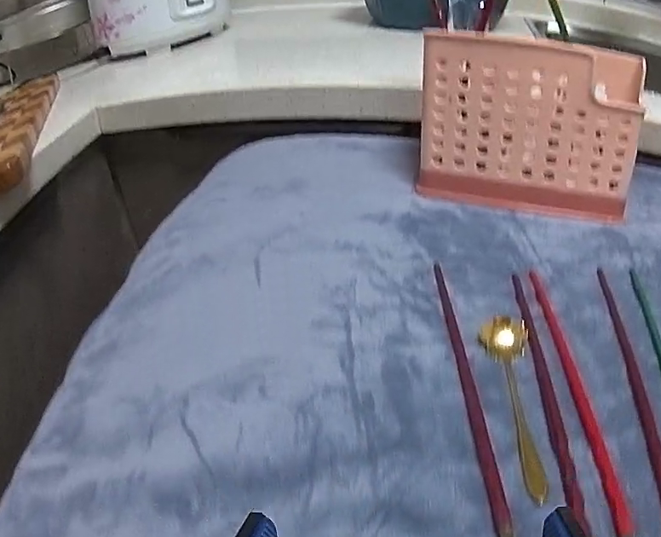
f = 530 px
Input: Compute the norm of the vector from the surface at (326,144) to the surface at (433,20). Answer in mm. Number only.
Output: 351
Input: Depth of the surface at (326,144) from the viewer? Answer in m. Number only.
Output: 0.549
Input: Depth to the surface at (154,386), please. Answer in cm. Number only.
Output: 29.6
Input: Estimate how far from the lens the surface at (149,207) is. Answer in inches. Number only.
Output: 28.1
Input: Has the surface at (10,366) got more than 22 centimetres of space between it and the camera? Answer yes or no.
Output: yes
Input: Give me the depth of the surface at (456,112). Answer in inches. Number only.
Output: 16.2
